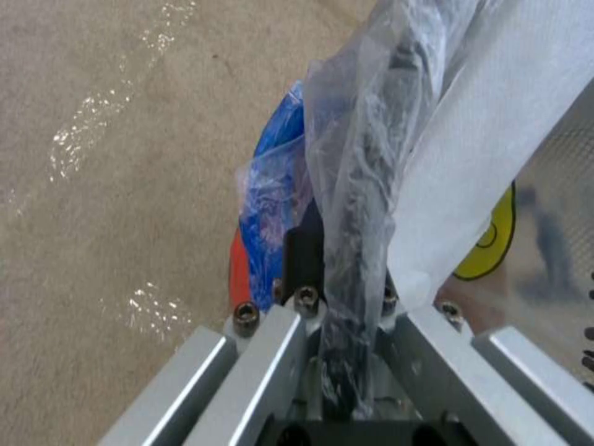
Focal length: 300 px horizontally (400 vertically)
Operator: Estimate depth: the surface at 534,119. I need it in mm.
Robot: Its depth is about 123 mm.
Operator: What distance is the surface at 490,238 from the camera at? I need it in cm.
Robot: It's about 21.0 cm away.
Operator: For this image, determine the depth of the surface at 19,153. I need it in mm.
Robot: 354 mm from the camera.
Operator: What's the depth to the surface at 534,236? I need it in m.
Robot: It's roughly 0.193 m from the lens.
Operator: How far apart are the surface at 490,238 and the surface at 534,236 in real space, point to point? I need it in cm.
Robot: ~2.4 cm
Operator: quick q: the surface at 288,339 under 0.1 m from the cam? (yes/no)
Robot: yes
